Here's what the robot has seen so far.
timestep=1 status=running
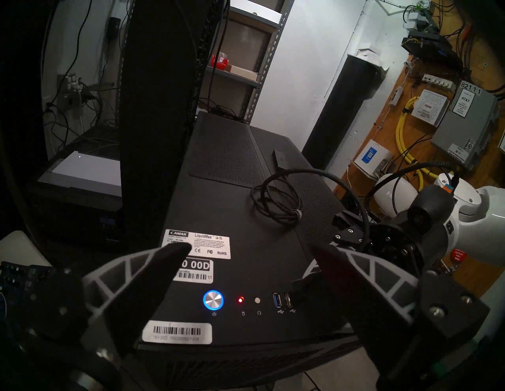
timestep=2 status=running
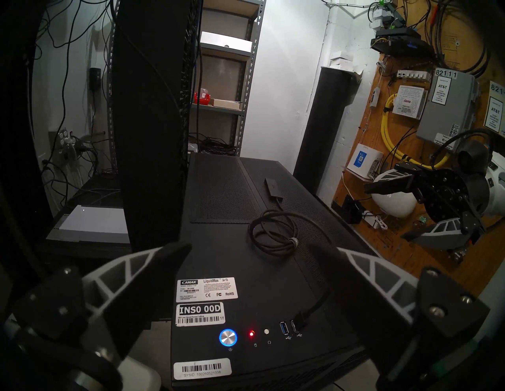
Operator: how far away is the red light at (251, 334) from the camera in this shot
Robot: 18.3 centimetres
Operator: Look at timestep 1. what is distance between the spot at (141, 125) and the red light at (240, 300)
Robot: 39.9 centimetres
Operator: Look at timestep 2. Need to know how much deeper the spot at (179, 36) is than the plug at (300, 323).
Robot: 11.9 centimetres
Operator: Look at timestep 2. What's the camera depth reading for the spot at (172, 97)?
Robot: 35.9 centimetres
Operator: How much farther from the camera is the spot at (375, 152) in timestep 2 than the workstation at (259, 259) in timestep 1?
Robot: 96.8 centimetres
